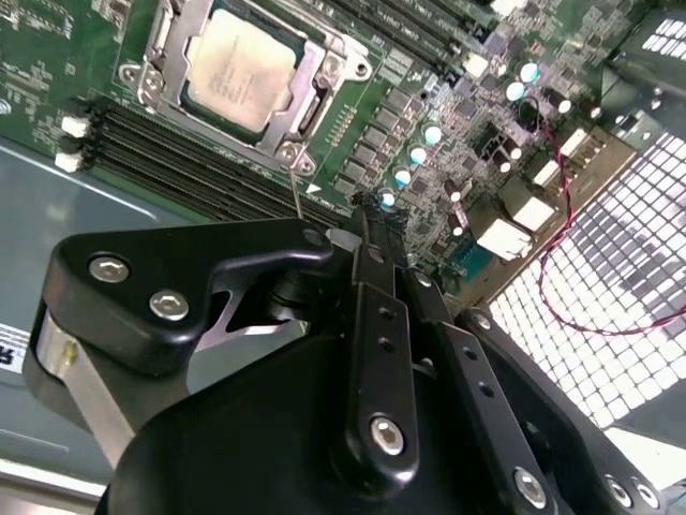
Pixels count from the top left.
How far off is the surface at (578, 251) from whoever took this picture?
about 7.5 inches

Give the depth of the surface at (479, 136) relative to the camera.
about 8.4 inches

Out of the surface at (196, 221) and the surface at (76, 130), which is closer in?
the surface at (76, 130)

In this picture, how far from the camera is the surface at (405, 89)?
about 7.9 inches

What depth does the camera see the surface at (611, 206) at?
about 7.2 inches

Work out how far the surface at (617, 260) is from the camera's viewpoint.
about 6.6 inches

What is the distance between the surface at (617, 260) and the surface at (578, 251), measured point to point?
about 0.9 inches

